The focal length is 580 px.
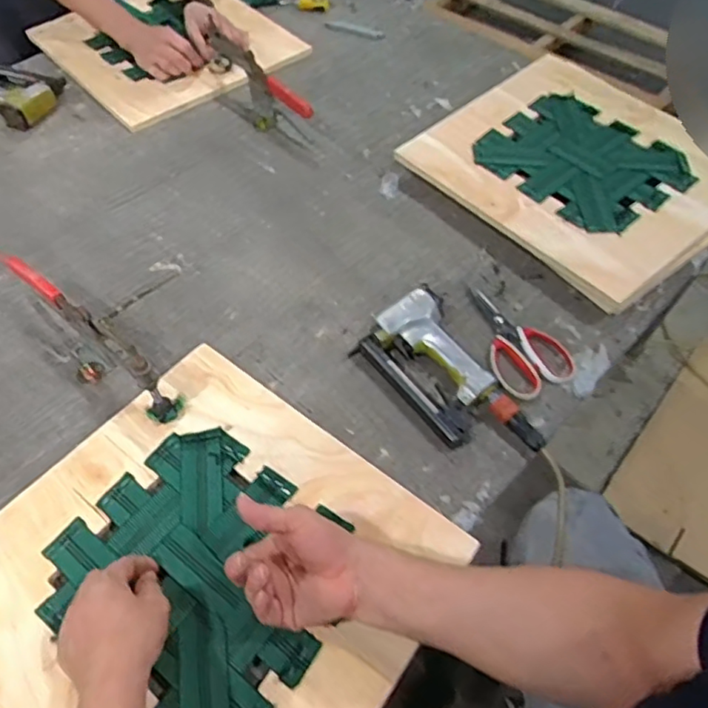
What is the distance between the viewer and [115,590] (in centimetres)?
51.3

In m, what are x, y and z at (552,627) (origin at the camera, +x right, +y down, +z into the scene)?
(0.150, 0.206, 0.436)

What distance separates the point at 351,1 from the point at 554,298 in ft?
2.866

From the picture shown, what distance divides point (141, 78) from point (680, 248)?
3.180ft

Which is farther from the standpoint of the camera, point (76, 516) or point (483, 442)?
point (483, 442)

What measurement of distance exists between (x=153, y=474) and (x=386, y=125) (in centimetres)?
70.2

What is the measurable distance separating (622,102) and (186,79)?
77.2 centimetres

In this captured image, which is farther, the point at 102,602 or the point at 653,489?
the point at 653,489

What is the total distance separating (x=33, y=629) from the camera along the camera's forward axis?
0.559 m

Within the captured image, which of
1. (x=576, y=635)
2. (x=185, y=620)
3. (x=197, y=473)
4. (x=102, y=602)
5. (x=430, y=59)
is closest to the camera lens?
(x=576, y=635)

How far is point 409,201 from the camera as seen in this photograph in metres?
0.914

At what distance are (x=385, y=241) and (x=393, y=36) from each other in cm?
57.0

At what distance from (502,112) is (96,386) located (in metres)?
0.758

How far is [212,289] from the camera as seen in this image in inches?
32.04

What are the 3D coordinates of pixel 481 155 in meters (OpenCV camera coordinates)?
(0.199, -0.310, 0.903)

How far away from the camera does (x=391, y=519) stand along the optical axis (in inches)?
24.46

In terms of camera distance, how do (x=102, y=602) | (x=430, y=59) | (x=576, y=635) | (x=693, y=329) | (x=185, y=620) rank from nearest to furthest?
(x=576, y=635), (x=102, y=602), (x=185, y=620), (x=430, y=59), (x=693, y=329)

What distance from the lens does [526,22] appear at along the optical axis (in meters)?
1.977

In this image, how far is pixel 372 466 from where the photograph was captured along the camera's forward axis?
65.2 cm

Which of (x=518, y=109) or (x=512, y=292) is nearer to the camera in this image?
(x=512, y=292)

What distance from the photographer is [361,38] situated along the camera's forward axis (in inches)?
46.46

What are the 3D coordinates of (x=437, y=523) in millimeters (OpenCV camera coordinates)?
(89, 180, 618)

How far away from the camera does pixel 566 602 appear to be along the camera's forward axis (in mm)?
445
